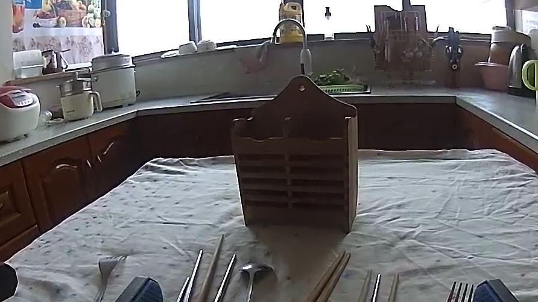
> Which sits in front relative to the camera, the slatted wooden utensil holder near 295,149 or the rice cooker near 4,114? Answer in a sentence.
Of the slatted wooden utensil holder near 295,149 and the rice cooker near 4,114, the lower depth value goes to the slatted wooden utensil holder.
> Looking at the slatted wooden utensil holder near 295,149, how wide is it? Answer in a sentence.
The slatted wooden utensil holder near 295,149 has a width of 153 mm.
